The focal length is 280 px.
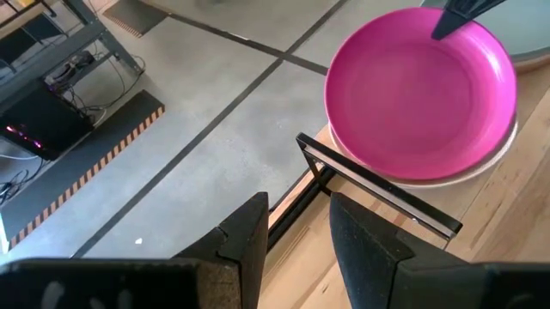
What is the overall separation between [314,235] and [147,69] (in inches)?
113.55

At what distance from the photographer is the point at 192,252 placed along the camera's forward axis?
62 millimetres

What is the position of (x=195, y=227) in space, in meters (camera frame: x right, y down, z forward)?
(-0.465, 0.407, 1.590)

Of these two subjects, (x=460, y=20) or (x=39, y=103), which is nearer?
(x=460, y=20)

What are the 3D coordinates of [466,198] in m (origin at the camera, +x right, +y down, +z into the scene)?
(0.293, 0.065, 0.426)

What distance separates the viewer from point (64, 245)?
1.826 m

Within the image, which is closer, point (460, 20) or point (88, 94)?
point (460, 20)

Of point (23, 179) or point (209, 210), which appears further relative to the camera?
point (23, 179)

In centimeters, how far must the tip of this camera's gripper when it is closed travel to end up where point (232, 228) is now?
4.2

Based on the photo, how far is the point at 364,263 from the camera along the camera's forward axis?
0.244 feet

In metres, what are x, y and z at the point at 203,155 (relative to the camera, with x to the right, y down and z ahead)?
(-0.499, -0.007, 1.892)

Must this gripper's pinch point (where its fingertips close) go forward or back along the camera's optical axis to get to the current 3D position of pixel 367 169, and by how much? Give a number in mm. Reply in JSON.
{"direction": "forward", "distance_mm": 195}

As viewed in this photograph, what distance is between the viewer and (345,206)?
9.1 cm

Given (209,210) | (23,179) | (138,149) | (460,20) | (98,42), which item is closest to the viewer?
(460,20)

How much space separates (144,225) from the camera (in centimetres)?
171.3

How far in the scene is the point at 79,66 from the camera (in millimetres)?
2585

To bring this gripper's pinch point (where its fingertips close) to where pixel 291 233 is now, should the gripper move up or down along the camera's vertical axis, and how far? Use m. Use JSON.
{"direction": "down", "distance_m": 0.114}

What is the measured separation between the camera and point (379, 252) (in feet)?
0.217

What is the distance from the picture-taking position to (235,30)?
2686mm

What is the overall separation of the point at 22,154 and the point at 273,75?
7.983ft

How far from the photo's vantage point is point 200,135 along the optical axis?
79.30 inches

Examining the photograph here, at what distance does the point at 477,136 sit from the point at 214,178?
5.211ft

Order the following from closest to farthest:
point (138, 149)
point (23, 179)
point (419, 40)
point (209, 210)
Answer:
1. point (419, 40)
2. point (209, 210)
3. point (138, 149)
4. point (23, 179)

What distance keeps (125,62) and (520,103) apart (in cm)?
311.3

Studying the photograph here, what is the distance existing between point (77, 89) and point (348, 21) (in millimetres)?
2609

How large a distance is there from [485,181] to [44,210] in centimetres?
266.6

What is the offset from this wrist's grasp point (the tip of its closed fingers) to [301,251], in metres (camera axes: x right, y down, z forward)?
(0.030, 0.137, 0.350)
